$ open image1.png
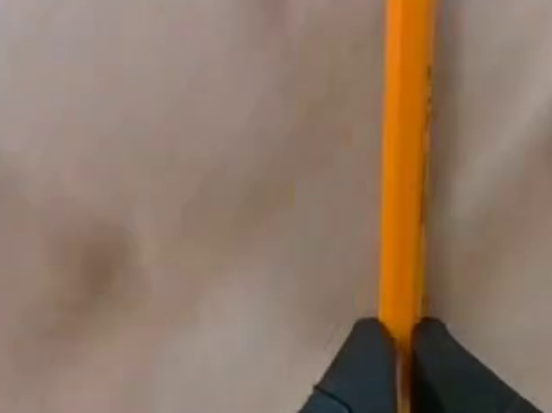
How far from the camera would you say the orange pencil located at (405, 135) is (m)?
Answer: 0.092m
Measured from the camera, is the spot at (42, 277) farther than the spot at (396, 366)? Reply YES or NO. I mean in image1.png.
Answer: YES
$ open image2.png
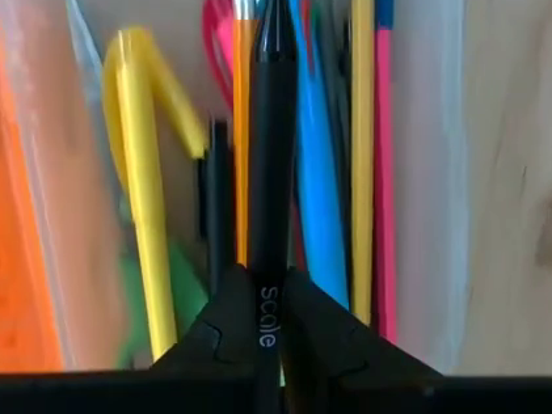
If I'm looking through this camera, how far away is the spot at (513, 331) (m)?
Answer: 0.192m
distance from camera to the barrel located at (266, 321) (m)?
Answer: 0.095m
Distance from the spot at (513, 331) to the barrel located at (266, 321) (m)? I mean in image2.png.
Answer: 0.146m
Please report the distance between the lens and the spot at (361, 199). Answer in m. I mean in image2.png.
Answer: 0.150m
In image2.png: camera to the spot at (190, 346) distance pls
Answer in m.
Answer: 0.064m
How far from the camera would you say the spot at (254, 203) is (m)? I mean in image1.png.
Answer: 0.101m
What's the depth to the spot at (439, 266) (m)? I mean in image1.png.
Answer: 0.100m
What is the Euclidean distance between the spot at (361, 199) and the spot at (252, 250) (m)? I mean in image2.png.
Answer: 0.066m
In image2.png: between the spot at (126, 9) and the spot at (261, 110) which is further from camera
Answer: the spot at (126, 9)
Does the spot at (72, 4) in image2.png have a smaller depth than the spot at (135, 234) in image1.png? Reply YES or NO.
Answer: NO
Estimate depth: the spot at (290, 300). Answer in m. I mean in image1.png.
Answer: 0.104m
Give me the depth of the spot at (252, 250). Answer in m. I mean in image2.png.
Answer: 0.095m
